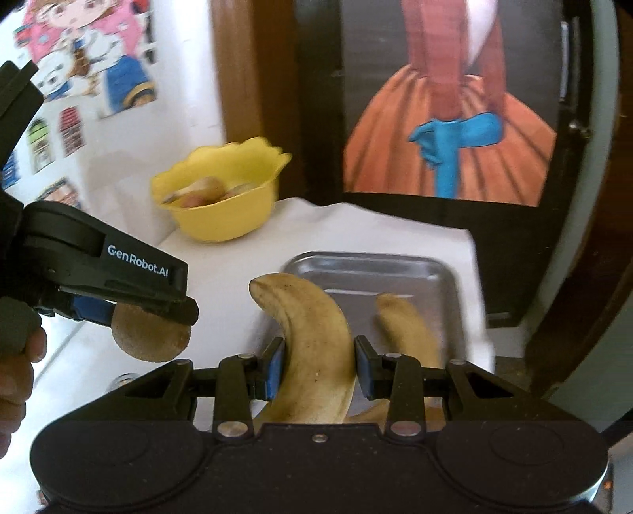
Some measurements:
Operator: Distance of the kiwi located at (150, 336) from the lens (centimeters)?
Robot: 17.2 centimetres
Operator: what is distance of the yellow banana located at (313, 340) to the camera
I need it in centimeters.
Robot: 12.6 centimetres
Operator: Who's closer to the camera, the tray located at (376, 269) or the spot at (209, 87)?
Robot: the tray located at (376, 269)
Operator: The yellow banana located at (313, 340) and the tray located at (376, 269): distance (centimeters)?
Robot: 25.3 centimetres
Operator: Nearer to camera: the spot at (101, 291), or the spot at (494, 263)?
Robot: the spot at (101, 291)
